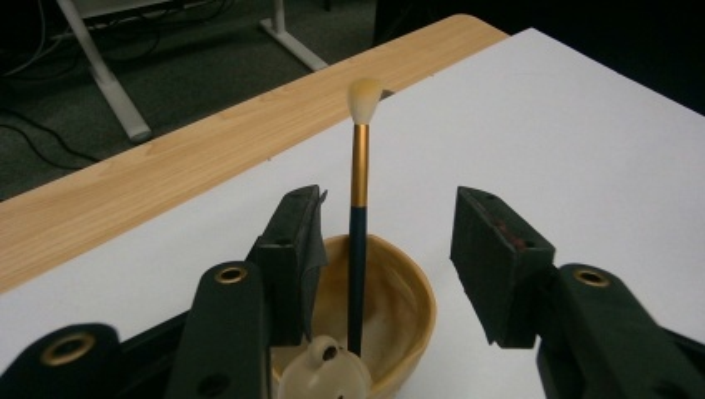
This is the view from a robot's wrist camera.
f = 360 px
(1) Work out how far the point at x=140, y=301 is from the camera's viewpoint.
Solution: 22.0 centimetres
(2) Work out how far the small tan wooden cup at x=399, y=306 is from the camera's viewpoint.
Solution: 17.7 centimetres
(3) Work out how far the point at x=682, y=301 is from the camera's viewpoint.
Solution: 24.7 centimetres
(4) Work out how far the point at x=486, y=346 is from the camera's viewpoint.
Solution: 22.0 centimetres
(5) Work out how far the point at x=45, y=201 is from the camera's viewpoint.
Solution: 27.8 centimetres
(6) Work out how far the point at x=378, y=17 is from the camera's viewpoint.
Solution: 136.7 centimetres
